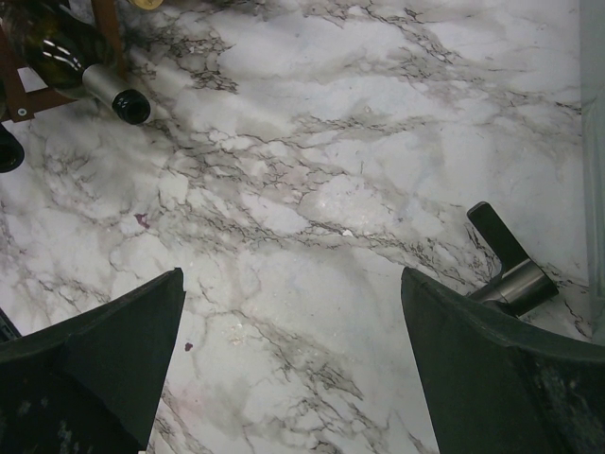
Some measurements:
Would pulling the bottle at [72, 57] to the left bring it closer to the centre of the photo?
No
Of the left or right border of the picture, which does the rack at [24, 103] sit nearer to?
Left
